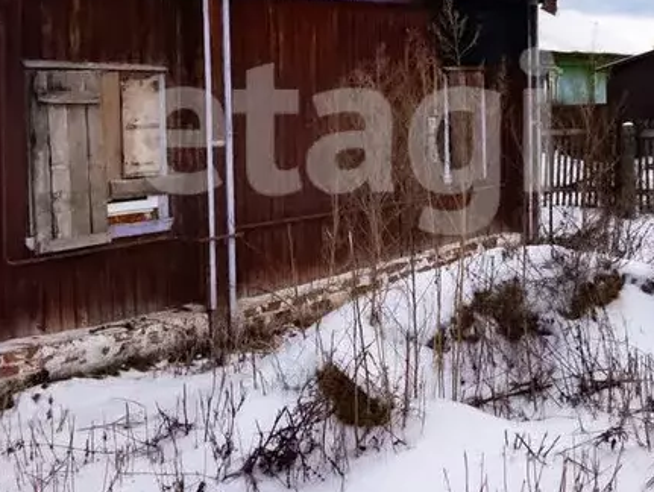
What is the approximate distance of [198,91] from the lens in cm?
706

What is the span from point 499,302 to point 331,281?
1.86 m

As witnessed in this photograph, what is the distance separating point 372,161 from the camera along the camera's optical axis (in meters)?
8.30

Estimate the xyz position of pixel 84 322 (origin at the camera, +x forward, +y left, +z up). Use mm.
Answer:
(6682, 1618, -497)

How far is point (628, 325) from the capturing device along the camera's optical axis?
21.6ft

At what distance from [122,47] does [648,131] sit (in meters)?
8.80

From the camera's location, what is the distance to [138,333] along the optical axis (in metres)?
6.89

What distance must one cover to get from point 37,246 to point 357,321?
218 centimetres

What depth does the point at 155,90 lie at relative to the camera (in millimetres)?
6955

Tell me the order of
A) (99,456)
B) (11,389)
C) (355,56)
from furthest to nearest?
1. (355,56)
2. (11,389)
3. (99,456)

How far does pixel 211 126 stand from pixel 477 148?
338cm

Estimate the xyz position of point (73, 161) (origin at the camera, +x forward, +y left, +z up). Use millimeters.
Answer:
(6470, 1665, 561)

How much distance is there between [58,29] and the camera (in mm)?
6290

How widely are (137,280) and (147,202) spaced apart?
1.81 feet

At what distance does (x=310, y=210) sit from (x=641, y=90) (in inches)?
706

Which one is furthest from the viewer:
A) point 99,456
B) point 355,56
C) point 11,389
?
point 355,56

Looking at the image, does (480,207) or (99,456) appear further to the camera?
(480,207)

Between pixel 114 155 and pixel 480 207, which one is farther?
pixel 480 207

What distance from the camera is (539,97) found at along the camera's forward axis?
9914 mm

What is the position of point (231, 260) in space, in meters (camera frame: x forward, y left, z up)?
(7.35, 0.71, -0.10)

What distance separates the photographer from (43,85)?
20.5 ft

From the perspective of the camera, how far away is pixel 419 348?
5849 mm

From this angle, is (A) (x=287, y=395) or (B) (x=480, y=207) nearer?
(A) (x=287, y=395)
